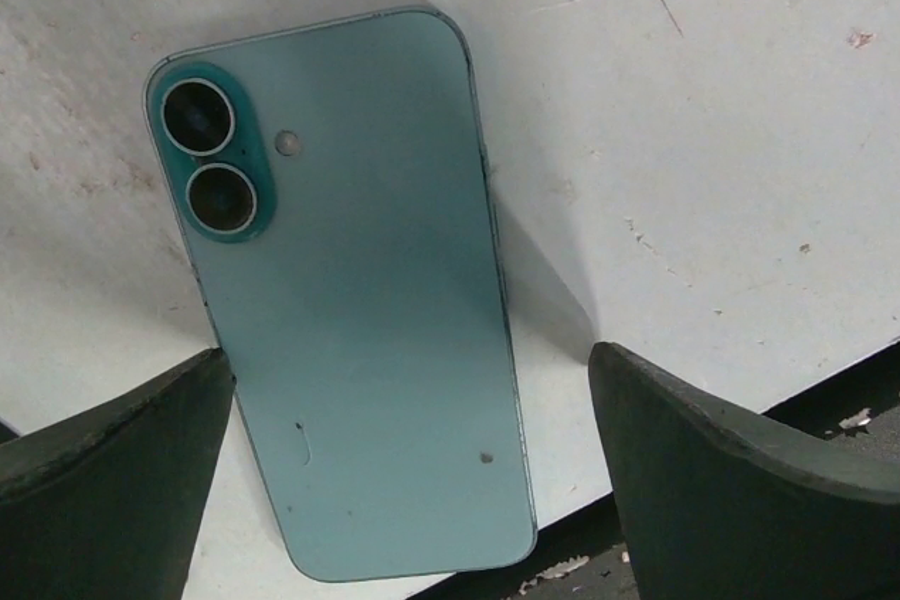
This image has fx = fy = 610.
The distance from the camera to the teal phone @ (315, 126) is 0.130 m.
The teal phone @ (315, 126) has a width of 0.070 m.
